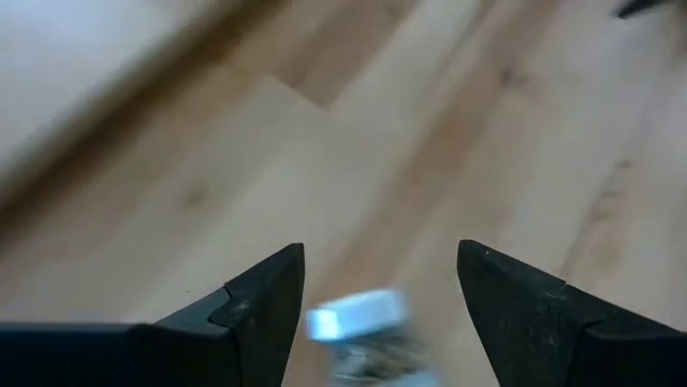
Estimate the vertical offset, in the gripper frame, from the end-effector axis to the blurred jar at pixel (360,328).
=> Go 66 millimeters down.
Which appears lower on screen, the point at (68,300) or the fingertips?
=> The point at (68,300) is lower in the frame.
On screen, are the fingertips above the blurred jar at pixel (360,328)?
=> Yes.
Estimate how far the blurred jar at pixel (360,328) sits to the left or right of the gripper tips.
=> Just about 3 millimeters left.
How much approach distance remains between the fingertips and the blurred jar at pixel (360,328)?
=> The blurred jar at pixel (360,328): 45 millimeters.
